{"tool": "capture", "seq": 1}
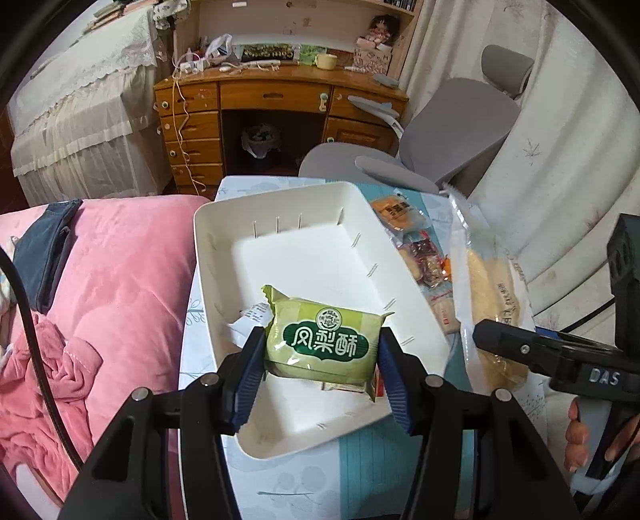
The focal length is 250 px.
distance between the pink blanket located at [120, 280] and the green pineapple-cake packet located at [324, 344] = 0.570m
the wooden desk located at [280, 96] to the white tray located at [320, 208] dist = 0.812m
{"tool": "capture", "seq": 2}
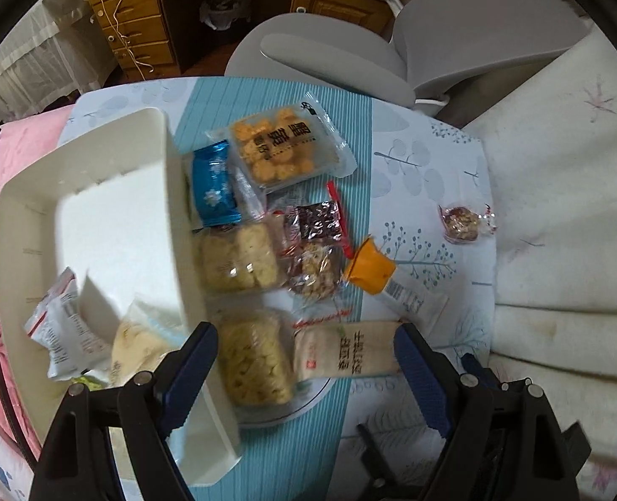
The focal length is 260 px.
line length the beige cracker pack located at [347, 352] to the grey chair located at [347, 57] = 0.367m
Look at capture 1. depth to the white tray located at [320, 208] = 0.392m
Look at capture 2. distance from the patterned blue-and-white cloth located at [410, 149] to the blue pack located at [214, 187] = 0.240m
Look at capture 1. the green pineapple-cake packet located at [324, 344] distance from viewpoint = 0.104m
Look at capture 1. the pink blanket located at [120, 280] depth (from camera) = 0.436m
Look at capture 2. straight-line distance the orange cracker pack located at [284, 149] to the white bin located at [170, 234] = 0.127m
